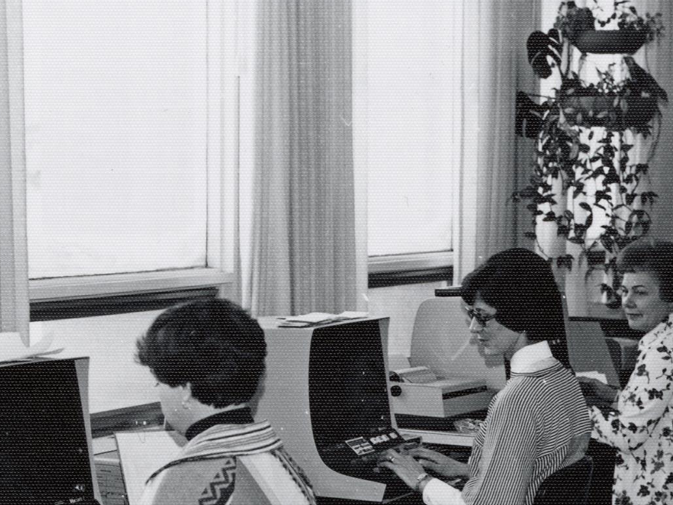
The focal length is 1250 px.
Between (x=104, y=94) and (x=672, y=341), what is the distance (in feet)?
6.53

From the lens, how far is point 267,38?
14.2ft

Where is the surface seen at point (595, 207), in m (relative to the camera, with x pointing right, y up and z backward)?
(1.42, 0.25, -6.85)

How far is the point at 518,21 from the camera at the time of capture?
6.04 metres

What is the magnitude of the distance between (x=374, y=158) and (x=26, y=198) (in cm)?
221

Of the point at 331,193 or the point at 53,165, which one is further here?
the point at 331,193

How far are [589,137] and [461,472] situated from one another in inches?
138

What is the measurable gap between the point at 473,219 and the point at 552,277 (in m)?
2.70

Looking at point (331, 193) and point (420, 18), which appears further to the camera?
point (420, 18)

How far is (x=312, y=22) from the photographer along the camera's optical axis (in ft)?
14.9

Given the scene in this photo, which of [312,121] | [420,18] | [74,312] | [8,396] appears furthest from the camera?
[420,18]

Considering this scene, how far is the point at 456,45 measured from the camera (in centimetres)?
575

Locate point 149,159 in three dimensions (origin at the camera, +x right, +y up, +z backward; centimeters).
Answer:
(-63, 31, -421)

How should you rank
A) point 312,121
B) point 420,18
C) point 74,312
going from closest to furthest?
point 74,312, point 312,121, point 420,18

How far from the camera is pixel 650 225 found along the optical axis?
7052 mm

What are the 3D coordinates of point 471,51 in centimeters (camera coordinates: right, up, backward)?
(62, 92, -572)

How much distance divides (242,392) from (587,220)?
414cm

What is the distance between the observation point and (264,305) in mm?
4364

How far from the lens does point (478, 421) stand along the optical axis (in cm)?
408

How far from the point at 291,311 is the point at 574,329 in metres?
1.48

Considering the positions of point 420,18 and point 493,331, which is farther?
point 420,18

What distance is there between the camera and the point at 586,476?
9.24 ft

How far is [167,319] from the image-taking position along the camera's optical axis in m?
2.27
